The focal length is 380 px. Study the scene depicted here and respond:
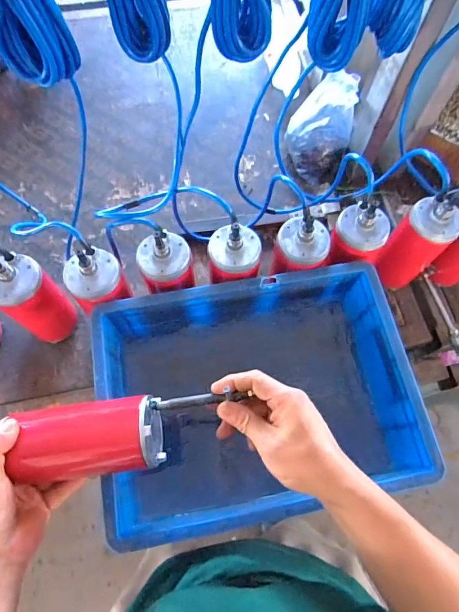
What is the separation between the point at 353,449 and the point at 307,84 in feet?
2.55

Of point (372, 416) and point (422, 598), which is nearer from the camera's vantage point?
point (422, 598)

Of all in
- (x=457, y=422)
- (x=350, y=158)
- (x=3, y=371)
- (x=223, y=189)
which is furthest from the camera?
(x=457, y=422)

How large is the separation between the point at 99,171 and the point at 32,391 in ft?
1.47

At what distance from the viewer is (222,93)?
0.87 meters

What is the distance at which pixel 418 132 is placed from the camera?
64.5 centimetres

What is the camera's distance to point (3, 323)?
2.114 ft

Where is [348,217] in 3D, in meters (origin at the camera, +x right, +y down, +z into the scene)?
(0.172, -0.127, 0.553)

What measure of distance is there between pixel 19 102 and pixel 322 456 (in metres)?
0.92

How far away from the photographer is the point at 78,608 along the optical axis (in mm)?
1131

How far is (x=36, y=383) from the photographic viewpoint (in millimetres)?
616

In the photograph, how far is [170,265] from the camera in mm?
524

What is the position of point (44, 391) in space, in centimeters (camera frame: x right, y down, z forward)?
(-29.5, 13.7, 61.3)

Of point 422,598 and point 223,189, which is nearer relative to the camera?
point 422,598

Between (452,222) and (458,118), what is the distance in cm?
43.8

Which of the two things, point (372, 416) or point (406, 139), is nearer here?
point (372, 416)

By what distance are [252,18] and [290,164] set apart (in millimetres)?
409

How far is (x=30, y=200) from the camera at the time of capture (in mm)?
742

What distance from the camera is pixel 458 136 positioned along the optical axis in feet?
2.67

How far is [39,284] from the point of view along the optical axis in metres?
0.52

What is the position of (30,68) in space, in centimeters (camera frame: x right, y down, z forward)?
(-20.2, -24.1, 39.1)

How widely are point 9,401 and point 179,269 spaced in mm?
358

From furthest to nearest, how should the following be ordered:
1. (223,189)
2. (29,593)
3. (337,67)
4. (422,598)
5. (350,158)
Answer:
(29,593) > (223,189) > (350,158) > (337,67) > (422,598)
